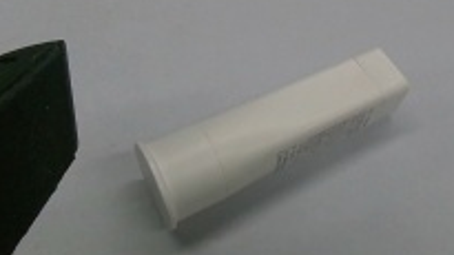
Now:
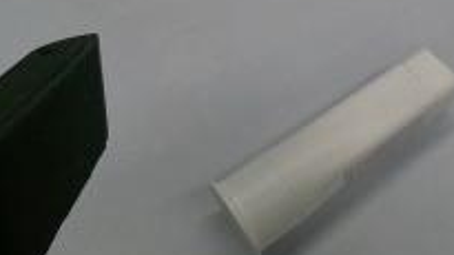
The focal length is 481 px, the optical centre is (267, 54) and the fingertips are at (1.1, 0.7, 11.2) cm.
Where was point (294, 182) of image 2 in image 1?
[225, 154]
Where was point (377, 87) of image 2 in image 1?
[325, 76]
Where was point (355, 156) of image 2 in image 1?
[291, 138]
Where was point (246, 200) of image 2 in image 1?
[172, 165]
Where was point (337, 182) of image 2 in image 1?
[269, 163]
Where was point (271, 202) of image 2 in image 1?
[197, 172]
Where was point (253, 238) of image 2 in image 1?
[171, 206]
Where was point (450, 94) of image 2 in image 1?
[397, 96]
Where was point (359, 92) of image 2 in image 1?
[307, 77]
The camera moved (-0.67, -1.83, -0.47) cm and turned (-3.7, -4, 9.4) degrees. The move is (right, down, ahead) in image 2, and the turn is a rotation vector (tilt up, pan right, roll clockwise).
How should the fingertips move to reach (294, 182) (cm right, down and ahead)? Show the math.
Match in image 1: (225, 154)
Lens distortion: small
Without the rotation = (225, 154) rotated by (3.7, 4, -9.4) degrees = (273, 125)
Shift in y = 125 - 182 = -57 px
Pixels from centre = 125 - 54 = 71 px
Depth = (focal length · move down - pixels from centre · move ahead) / shift = (481 · (-1.83) - 71 · (-0.47)) / (-57) = (-880.23 - (-33.37)) / (-57) = -846.86 / (-57) = 14.9 cm
Right of the camera = (x - centre x) · depth / focal length = (294 - 267) · 14.9 / 481 = 0.8 cm
Down from the camera = (y - centre y) · depth / focal length = (182 - 54) · 14.9 / 481 = 4.0 cm
From the fingertips = (right, down, depth) - fingertips = (0.8, 4.0, 14.9) - (1.1, 0.7, 11.2) = (-0.3, 3.3, 3.7) cm
Between the fingers? no
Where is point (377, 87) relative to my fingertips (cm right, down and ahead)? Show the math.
Match in image 1: (325, 76)
Lens distortion: small
Without the rotation = (325, 76) rotated by (3.7, 4, -9.4) degrees = (360, 32)
Shift in y = 32 - 87 = -55 px
Pixels from centre = 32 - 54 = -22 px
Depth = (focal length · move down - pixels from centre · move ahead) / shift = (481 · (-1.83) - (-22) · (-0.47)) / (-55) = (-880.23 - 10.34) / (-55) = -890.57 / (-55) = 16.2 cm
Right of the camera = (x - centre x) · depth / focal length = (377 - 267) · 16.2 / 481 = 3.7 cm
Down from the camera = (y - centre y) · depth / focal length = (87 - 54) · 16.2 / 481 = 1.1 cm
From the fingertips = (right, down, depth) - fingertips = (3.7, 1.1, 16.2) - (1.1, 0.7, 11.2) = (2.6, 0.4, 5.0) cm
Between the fingers? no
